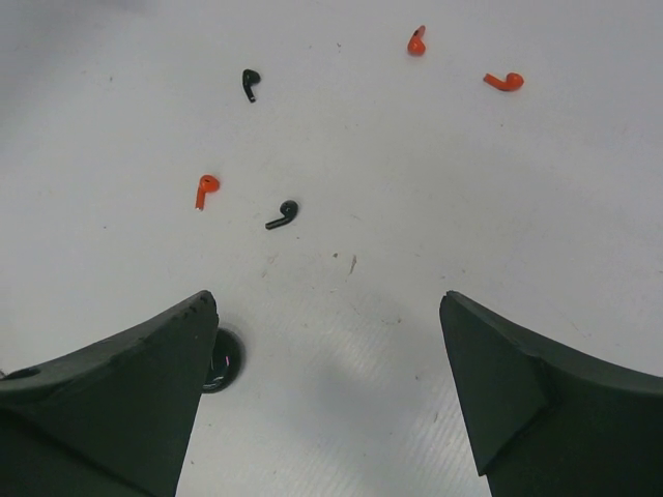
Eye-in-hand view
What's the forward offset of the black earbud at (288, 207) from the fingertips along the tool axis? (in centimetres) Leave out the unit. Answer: 16.2
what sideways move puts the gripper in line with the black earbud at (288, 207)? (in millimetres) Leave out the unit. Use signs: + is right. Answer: -36
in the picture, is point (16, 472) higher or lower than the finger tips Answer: lower
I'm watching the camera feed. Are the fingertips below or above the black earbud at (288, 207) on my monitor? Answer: below
